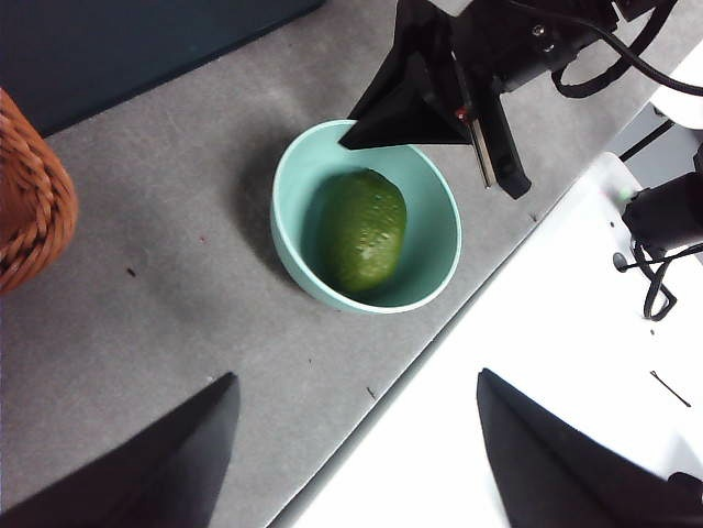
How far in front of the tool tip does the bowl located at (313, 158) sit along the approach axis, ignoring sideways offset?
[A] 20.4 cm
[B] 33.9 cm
[A] 20.4 cm
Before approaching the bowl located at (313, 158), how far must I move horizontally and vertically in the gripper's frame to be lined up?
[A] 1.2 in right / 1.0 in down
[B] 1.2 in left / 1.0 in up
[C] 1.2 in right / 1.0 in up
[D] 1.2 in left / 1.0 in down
[B] 1.2 in left / 1.0 in up
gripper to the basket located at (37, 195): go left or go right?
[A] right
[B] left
[B] left
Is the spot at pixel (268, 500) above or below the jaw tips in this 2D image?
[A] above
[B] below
[B] below
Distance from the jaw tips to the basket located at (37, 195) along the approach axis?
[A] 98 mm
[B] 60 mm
[A] 98 mm
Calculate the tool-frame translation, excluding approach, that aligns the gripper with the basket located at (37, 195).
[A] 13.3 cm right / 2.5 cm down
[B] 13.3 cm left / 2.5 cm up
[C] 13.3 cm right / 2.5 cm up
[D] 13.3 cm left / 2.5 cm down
[B] 13.3 cm left / 2.5 cm up
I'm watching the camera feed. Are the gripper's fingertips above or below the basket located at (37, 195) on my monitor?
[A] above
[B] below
[B] below
